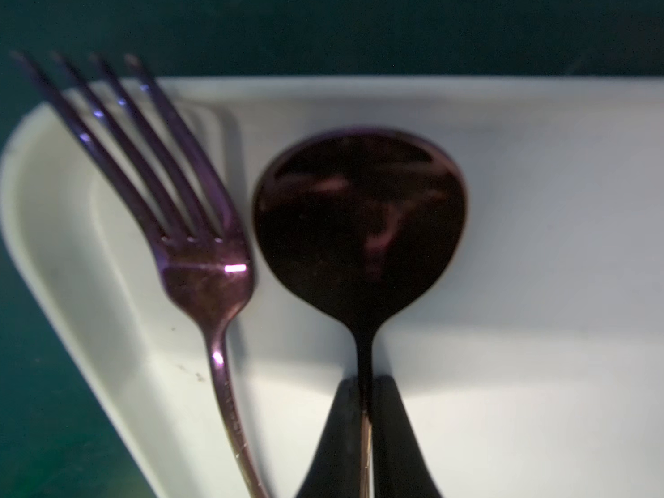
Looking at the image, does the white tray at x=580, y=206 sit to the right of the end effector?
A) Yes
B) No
A
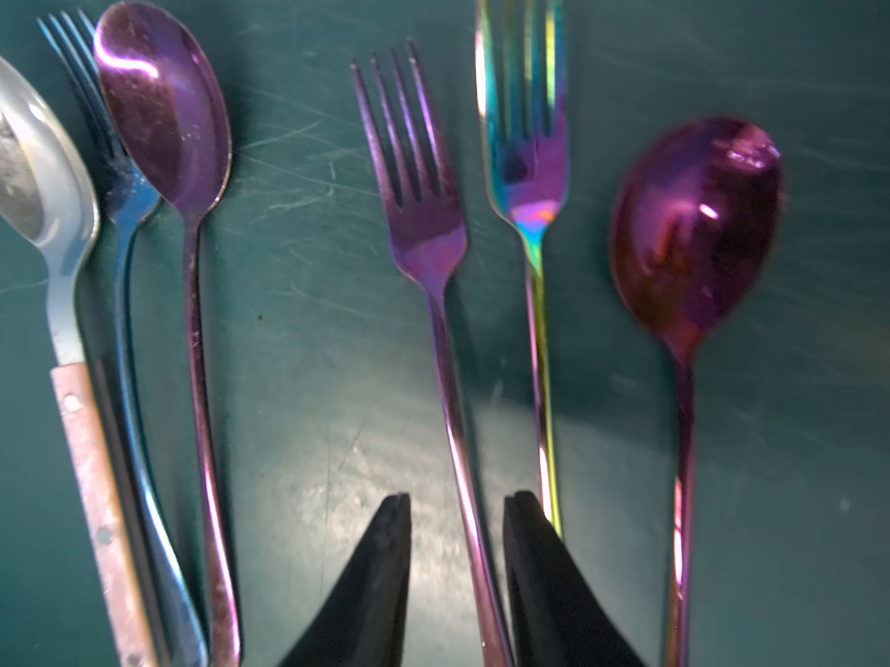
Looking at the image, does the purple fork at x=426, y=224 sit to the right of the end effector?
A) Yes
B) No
B
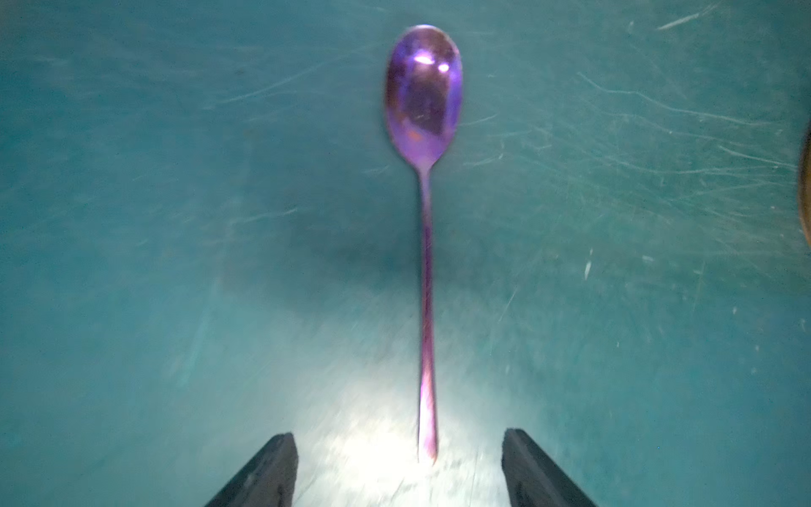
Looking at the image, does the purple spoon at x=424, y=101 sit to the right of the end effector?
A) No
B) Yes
B
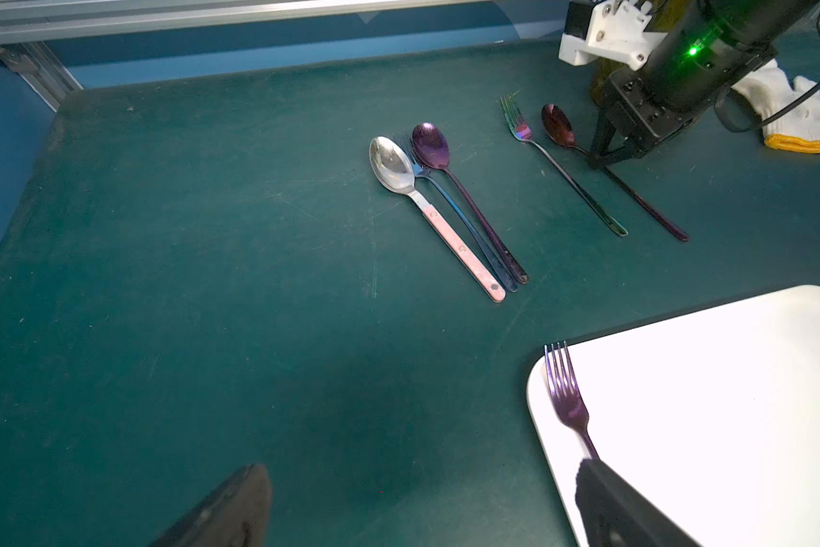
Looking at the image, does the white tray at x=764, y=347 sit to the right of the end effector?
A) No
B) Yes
B
